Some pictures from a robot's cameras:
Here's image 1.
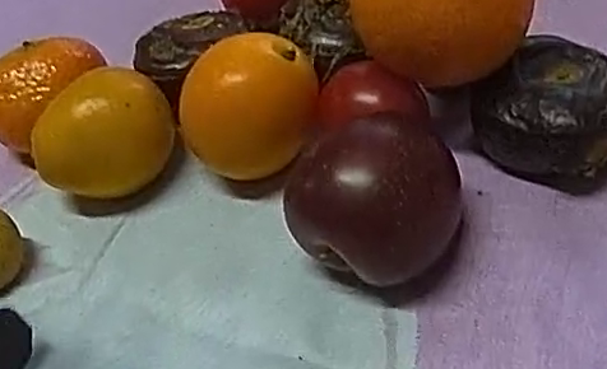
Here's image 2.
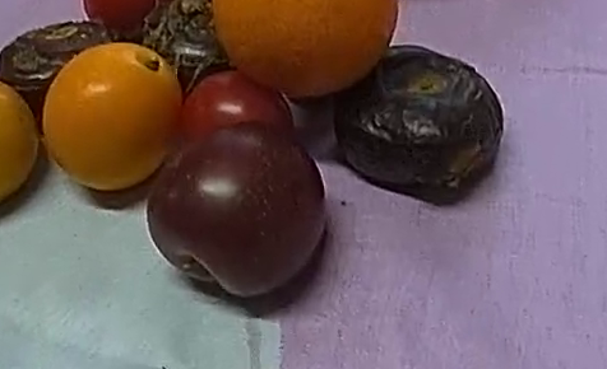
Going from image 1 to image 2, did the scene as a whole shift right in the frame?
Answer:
no
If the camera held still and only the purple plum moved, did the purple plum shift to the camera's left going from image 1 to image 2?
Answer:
yes
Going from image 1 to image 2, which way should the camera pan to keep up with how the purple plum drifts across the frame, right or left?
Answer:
left
